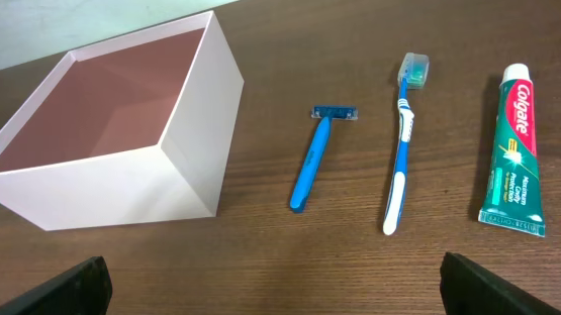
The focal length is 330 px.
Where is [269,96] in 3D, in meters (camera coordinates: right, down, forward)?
(-0.013, -0.069, 0.369)

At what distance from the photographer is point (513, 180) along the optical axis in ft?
0.709

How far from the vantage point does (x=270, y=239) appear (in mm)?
252

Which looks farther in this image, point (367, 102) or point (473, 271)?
point (367, 102)

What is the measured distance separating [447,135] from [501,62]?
10.4cm

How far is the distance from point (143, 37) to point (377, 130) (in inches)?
10.72

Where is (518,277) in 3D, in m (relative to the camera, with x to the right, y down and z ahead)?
(0.136, 0.069, 0.193)

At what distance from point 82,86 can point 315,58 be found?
0.927 feet

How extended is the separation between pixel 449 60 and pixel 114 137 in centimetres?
38.4

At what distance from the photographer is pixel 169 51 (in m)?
0.370

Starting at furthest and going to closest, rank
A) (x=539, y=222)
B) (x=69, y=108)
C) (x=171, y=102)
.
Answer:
(x=171, y=102) → (x=69, y=108) → (x=539, y=222)

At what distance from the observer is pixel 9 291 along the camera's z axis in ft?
0.944

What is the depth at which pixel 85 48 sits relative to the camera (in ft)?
1.225

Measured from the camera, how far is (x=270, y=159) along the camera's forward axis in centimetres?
30.6

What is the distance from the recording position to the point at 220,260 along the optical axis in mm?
251

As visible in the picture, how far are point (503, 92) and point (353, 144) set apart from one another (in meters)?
0.121

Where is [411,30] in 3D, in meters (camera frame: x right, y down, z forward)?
(0.148, -0.144, 0.374)

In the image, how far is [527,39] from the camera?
315mm

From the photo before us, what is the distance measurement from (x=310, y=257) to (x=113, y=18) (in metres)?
0.614

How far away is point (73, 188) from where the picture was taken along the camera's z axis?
0.253 metres

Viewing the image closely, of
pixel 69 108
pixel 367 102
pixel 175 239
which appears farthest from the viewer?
pixel 69 108

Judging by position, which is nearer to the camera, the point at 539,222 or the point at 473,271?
the point at 473,271

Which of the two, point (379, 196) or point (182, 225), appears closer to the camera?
point (379, 196)
